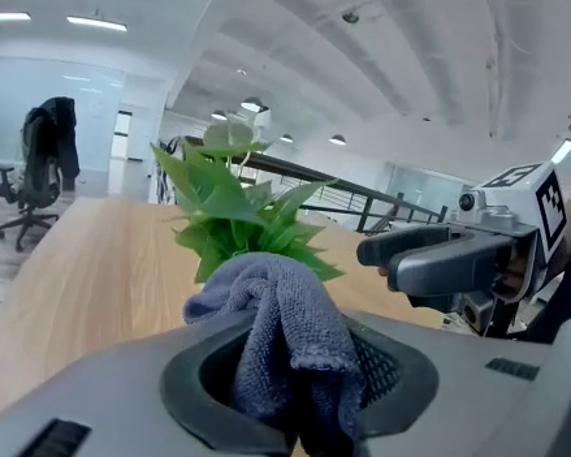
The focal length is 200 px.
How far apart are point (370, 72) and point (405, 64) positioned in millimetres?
828

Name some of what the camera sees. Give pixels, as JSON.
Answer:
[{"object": "office chair", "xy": [42, 162]}, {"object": "plant", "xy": [230, 206]}, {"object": "cloth", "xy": [276, 318]}]

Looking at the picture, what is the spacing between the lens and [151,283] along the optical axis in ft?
0.952

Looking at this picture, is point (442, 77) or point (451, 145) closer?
point (442, 77)

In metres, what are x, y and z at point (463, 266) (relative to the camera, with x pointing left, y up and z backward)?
(-0.109, -0.025, -0.095)

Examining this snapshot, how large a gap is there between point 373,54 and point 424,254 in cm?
461.4

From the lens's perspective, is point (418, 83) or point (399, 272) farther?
point (418, 83)

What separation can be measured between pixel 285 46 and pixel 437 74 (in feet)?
10.300

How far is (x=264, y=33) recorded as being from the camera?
9.189 feet

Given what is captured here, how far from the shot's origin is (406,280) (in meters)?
0.106

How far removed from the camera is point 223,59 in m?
3.697

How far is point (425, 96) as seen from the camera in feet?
11.289

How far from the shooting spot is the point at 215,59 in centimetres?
370.9

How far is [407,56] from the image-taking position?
249.9 centimetres

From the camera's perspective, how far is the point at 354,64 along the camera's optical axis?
3.220 meters

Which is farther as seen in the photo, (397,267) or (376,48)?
(376,48)

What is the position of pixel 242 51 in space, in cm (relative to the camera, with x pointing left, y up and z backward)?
(100.8, 393.3, -339.4)

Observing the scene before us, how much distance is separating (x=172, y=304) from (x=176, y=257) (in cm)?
14.3
